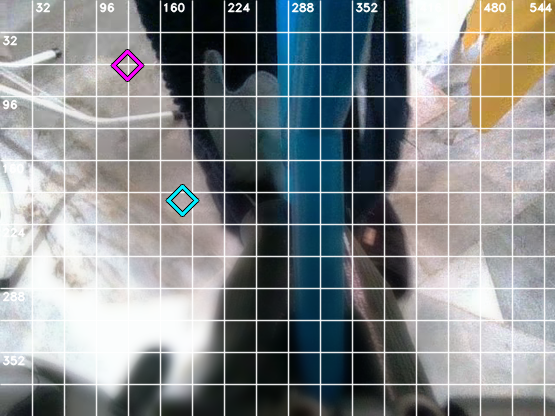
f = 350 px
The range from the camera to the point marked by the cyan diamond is eighty-one centimetres.
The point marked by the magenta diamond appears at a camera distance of one hundred three centimetres.
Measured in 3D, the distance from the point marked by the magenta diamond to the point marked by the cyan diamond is fifty-one centimetres.
